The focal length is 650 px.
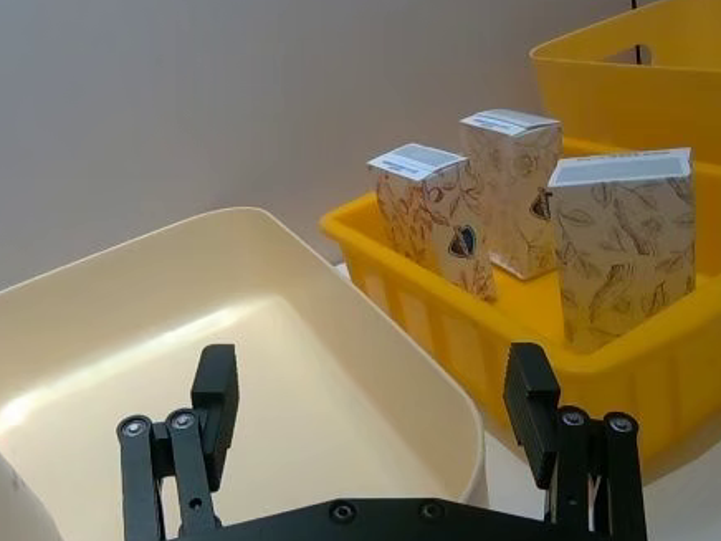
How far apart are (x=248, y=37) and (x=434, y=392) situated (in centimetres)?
30.2

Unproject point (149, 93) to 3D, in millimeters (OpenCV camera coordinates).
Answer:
(-143, -120, 434)

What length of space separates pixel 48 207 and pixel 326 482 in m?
0.268

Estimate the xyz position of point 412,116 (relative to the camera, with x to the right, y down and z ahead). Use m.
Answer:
(0.042, -0.123, 0.518)

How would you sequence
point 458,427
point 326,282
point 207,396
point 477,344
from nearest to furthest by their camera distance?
point 207,396 → point 458,427 → point 477,344 → point 326,282

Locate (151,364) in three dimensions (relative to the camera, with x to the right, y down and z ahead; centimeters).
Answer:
(-14.7, 6.6, 45.6)

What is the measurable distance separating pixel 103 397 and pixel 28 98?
20.1cm

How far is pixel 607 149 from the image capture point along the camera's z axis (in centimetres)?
41.4

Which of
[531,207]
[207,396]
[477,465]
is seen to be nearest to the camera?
[207,396]

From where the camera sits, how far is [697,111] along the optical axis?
1.228ft

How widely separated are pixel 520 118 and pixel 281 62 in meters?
0.175

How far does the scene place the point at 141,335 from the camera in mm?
473

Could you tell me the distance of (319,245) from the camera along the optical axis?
526mm

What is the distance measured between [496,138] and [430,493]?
0.704ft

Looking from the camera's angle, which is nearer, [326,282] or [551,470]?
[551,470]

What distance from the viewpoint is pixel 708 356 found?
27.0 cm

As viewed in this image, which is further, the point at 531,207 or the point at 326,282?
the point at 531,207

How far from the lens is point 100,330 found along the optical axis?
46.2 cm

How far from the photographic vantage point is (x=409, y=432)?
1.032ft

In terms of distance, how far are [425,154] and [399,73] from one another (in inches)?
5.46

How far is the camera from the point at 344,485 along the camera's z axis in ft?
1.039

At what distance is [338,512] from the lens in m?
0.132

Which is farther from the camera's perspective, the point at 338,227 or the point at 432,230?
the point at 338,227
